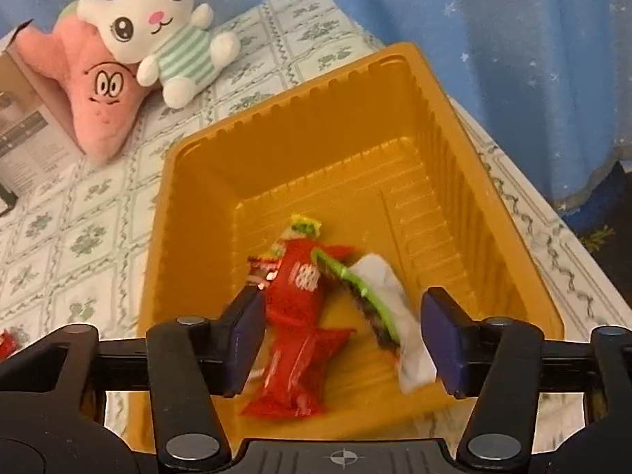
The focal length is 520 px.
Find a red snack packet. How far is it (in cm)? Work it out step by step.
Pixel: (300, 353)
Edges: (269, 360), (324, 381)
Apparent size = √((324 - 269)² + (381 - 360)²) = 59 px
True size ≈ 3.2 cm
Distance from the camera = focal length · true size / apparent size = 520 · 3.2 / 59 = 28.2 cm
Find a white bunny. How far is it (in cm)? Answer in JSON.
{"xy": [155, 27], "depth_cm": 53.9}
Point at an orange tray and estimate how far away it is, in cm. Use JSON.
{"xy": [369, 151], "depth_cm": 40.6}
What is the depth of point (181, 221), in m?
0.354
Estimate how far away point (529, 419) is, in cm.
6.3
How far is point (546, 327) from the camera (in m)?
0.183
